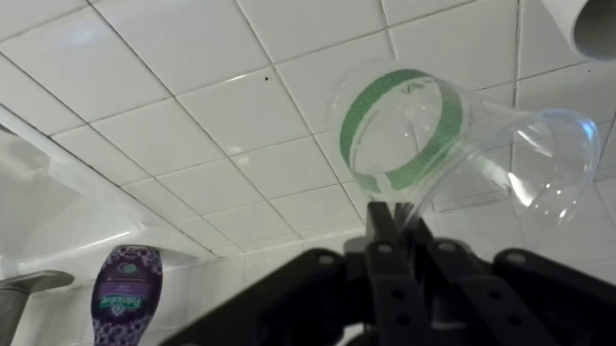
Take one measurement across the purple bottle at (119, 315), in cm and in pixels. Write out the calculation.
Physical span ≈ 9.1 cm
Endpoints: (91, 309), (149, 322)
Span in the image = √((149 - 91)² + (322 - 309)²) = 59 px
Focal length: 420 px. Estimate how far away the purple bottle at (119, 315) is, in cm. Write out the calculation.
Distance from the camera = focal length · physical span / span in the image = 420 · 9.1 / 59 = 64.8 cm
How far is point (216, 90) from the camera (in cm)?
43.2
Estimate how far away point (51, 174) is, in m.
0.531
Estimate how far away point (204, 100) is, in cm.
44.3
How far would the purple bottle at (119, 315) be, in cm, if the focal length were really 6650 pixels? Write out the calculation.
Distance from the camera = focal length · physical span / span in the image = 6650 · 9.1 / 59 = 1025.7 cm
